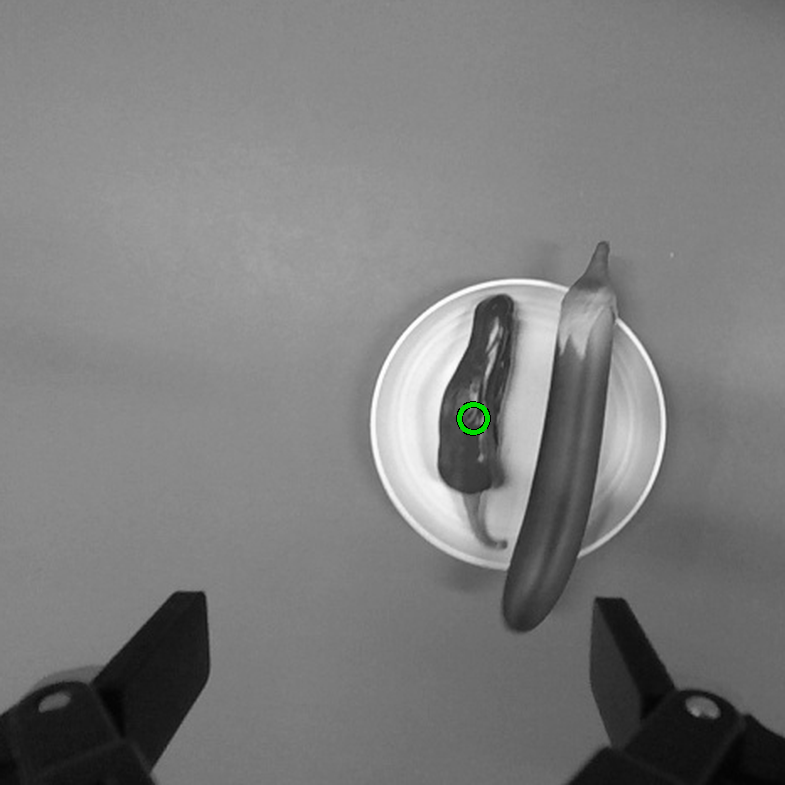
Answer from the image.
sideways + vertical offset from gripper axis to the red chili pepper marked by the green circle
0.03 m to the right / 0.02 m up

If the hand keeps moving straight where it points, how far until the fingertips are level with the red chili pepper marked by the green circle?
0.27 m

